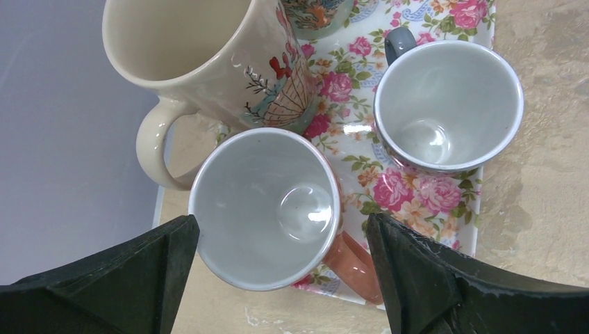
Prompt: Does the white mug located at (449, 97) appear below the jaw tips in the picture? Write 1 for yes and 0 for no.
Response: 0

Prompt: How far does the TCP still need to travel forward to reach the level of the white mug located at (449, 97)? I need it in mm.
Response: 79 millimeters

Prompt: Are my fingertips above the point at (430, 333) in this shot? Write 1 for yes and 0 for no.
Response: 1

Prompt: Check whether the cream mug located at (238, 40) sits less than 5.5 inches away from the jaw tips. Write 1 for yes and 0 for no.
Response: 1

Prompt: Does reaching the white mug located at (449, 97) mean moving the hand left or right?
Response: right

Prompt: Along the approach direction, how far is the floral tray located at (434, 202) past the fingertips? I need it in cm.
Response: 5.0 centimeters

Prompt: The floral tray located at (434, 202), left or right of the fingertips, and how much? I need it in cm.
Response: 10.9 centimeters to the right

